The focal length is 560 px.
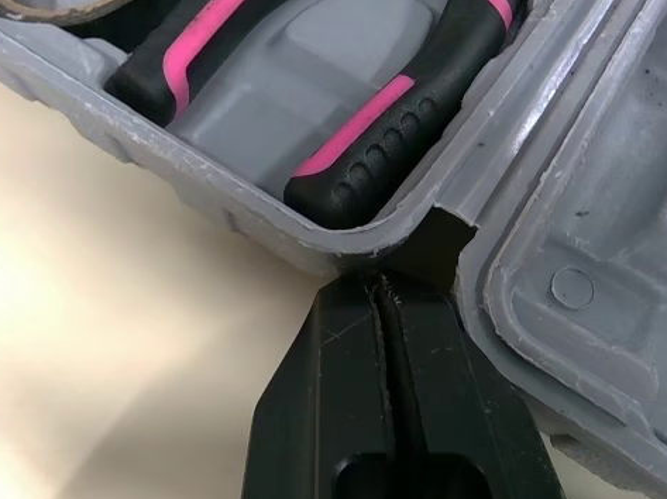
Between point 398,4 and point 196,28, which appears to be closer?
point 196,28

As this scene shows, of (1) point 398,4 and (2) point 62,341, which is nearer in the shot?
(2) point 62,341

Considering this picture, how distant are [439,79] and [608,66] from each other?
29mm

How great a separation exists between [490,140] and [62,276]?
81 mm

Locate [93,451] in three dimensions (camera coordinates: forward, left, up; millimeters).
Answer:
(93, 41, -34)

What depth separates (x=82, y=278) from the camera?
10.4cm

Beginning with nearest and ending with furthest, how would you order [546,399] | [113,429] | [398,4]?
[546,399] → [113,429] → [398,4]

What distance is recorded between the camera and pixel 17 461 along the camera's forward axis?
9.1 centimetres

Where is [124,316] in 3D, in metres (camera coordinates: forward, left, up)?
(0.102, 0.039, -0.012)

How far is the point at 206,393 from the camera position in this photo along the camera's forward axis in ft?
0.320

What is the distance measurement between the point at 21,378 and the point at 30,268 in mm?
21

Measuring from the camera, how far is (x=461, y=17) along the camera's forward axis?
10.4 cm

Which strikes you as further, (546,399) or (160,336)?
(160,336)

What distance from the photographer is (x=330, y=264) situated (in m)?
0.083

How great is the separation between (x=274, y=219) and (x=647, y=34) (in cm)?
7.9

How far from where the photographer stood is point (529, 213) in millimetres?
79

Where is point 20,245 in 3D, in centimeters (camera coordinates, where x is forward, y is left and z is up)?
(10.5, 6.1, 0.1)

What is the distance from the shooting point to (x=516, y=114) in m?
0.086

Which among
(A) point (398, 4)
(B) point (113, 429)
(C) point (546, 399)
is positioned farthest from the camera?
(A) point (398, 4)

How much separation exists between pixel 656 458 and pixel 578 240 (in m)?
0.041

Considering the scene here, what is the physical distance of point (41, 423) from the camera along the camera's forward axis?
9.4 centimetres

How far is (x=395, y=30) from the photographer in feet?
0.394

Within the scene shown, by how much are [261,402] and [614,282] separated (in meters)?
0.067
